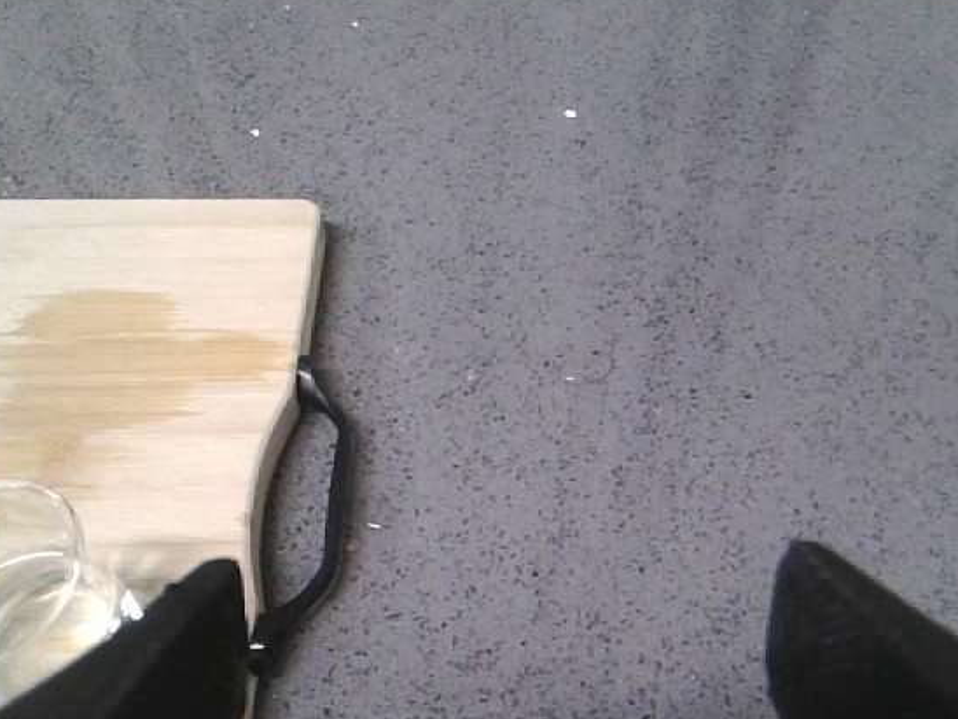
Looking at a transparency of this image from its reverse side, is the black handle to the left or right?

right

Which side edge of the frame is the pale wooden board at <131, 335> farthest from: right or left?

right

